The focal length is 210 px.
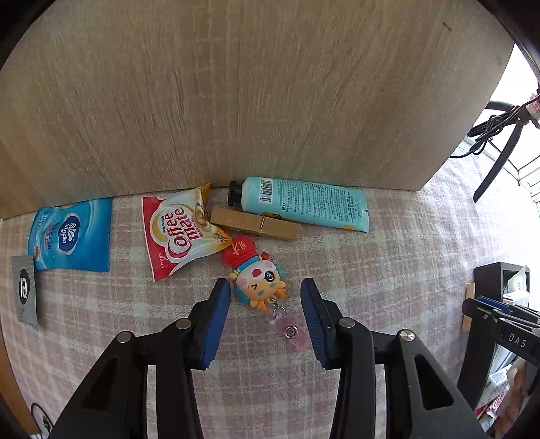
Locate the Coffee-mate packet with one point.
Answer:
[179, 229]

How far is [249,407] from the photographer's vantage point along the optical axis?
10.9 cm

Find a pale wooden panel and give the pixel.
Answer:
(253, 94)

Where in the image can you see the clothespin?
(254, 228)

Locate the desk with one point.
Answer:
(388, 270)

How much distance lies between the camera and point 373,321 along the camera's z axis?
5.35 inches
